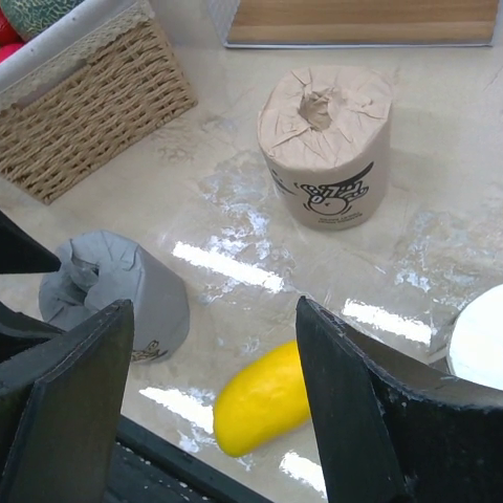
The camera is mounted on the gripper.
(1) Panning which way, right or left, would be sensible if you want the fruit basket @ (93, 84) centred in the shot?
Solution: left
(2) To keep the fruit basket @ (93, 84) in the shot while discarding one half, left or right, which half goes?
Solution: right
